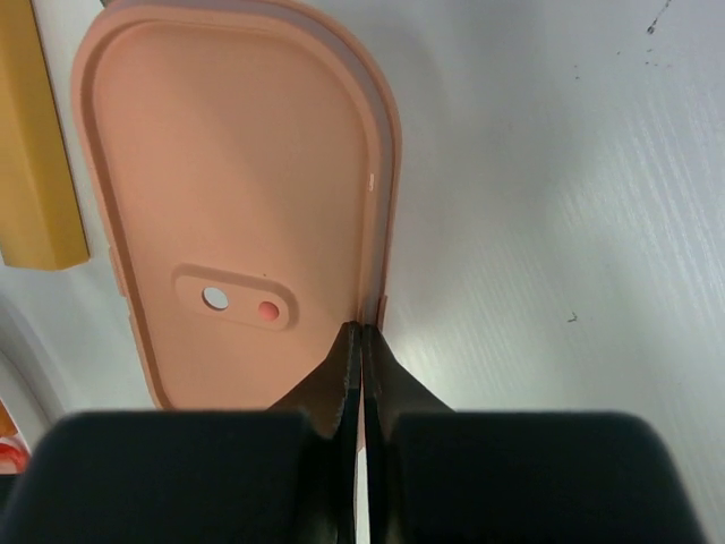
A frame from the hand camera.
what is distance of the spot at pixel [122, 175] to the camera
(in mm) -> 145 millimeters.
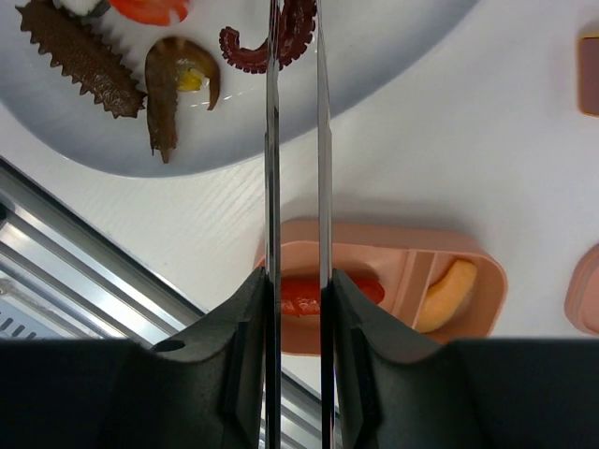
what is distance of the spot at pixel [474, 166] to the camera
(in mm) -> 268 millimeters.
